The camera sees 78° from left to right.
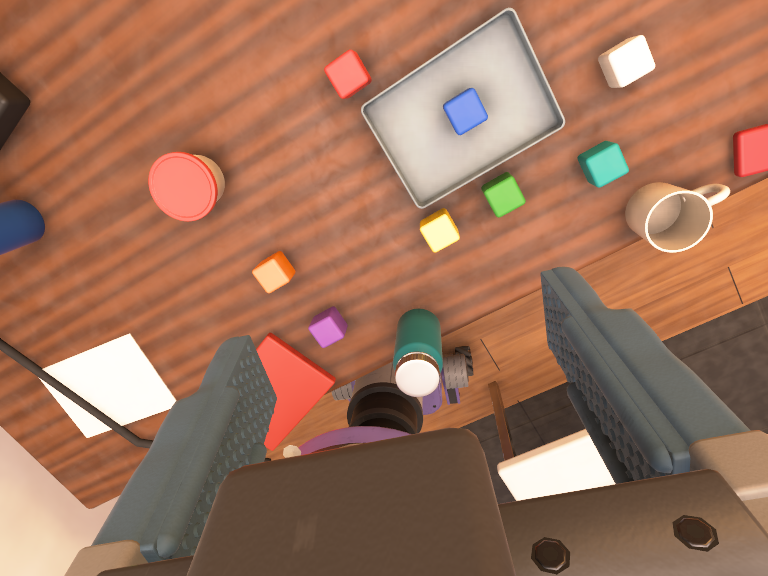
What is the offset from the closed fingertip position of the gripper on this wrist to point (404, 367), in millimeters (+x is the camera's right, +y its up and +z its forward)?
(22, -88, 465)

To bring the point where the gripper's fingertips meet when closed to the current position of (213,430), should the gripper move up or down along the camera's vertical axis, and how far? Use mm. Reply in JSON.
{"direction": "down", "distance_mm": 18}

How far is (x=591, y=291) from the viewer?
0.424 ft

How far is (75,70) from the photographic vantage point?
65.8cm

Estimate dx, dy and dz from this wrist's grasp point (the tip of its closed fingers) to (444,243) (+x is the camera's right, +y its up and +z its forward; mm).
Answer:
(80, 80, 507)

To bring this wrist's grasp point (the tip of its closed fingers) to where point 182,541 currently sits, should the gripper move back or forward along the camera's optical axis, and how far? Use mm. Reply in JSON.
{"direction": "back", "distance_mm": 59}

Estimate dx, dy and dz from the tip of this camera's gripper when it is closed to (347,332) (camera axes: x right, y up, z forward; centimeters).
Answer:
(-6.6, -5.7, 62.4)

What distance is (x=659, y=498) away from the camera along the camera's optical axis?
0.063 meters

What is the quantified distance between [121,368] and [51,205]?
297 mm

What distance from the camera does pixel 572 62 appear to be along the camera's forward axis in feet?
1.984

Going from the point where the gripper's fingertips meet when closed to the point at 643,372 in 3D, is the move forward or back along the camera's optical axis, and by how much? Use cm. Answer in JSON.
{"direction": "back", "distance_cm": 6.0}

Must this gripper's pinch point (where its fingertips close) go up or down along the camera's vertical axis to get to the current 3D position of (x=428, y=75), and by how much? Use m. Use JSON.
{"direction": "up", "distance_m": 0.297}

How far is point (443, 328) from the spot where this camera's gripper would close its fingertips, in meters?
0.616

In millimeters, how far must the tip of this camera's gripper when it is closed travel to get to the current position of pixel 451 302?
597

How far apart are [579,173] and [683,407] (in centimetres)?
63.5

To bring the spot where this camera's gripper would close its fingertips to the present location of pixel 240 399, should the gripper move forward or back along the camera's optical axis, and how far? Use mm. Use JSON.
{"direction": "back", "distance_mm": 18}

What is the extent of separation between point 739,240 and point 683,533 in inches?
66.13

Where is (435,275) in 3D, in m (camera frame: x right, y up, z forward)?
(0.080, 0.019, 0.731)

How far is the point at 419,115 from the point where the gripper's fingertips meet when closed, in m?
0.547

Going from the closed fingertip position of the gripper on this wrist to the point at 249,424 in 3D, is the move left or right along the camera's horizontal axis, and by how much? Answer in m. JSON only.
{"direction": "left", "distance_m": 0.045}
